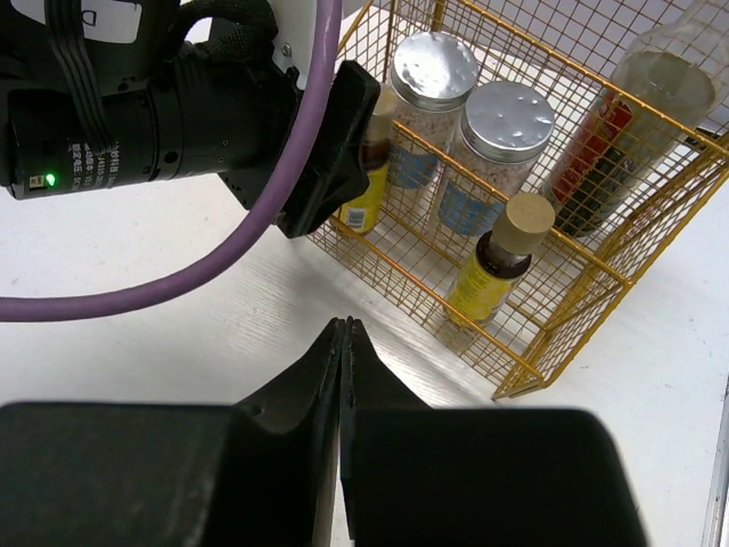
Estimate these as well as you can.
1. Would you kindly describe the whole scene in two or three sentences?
A gold-coloured wire basket stands on a white surface, holding two silver-lidded jars, small bottles with yellow labels and a larger clear bottle. A black robotic arm reaches in from the left, with a purple cable curving in front of it. The dark jaws of another gripper extend up from the bottom of the view.
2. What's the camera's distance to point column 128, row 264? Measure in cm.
43.5
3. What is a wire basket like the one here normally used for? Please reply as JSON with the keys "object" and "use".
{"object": "wire basket", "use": "holding and organizing items"}
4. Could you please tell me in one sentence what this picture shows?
A robot's black gripper is in the foreground near a gold wire basket of bottles and jars on a white surface, with another robotic arm reaching in from the left.
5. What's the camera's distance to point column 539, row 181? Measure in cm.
47.0
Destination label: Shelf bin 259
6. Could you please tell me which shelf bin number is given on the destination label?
The destination label gives shelf bin 259.
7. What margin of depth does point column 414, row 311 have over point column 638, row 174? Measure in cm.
10.5
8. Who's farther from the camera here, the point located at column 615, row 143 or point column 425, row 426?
point located at column 615, row 143
